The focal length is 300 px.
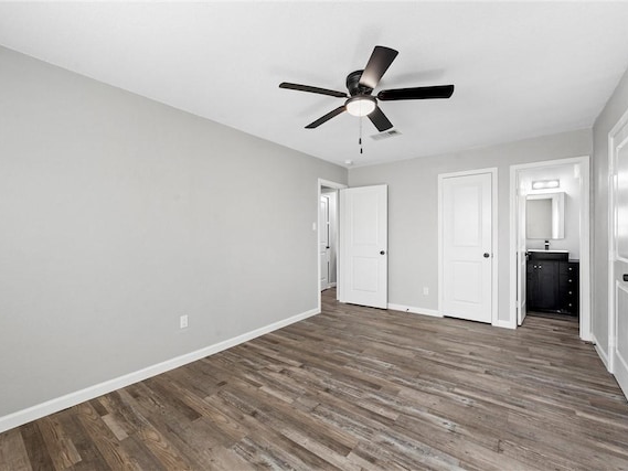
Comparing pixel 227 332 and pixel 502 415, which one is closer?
pixel 502 415

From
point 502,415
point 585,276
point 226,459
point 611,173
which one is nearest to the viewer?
point 226,459

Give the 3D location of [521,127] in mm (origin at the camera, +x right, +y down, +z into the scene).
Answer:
(2434, -1274, 3546)

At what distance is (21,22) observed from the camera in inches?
67.8

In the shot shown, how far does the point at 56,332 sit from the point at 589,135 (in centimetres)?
571

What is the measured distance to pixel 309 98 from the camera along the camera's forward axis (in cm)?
272

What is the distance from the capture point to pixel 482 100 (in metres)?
2.84

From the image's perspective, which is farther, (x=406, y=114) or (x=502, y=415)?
(x=406, y=114)

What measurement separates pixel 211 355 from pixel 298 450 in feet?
5.57

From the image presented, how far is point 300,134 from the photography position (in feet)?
12.1

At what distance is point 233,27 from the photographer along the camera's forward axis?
1.80 meters

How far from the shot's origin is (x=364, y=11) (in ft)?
5.56

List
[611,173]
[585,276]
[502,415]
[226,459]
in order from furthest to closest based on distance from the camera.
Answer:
[585,276] → [611,173] → [502,415] → [226,459]

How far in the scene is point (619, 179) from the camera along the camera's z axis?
2489 millimetres

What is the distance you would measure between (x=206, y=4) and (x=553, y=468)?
3178 mm

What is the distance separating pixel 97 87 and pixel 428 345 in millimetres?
4088

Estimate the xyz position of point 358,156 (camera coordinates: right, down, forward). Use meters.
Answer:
(0.69, -1.27, 4.73)

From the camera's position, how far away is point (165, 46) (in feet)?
6.48

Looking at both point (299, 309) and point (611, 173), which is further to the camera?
point (299, 309)

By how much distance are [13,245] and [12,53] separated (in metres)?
1.31

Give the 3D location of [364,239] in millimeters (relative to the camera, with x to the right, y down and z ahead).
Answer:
(892, 76, 5275)

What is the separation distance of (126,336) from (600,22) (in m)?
4.04

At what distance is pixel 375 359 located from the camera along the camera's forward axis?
3.05m
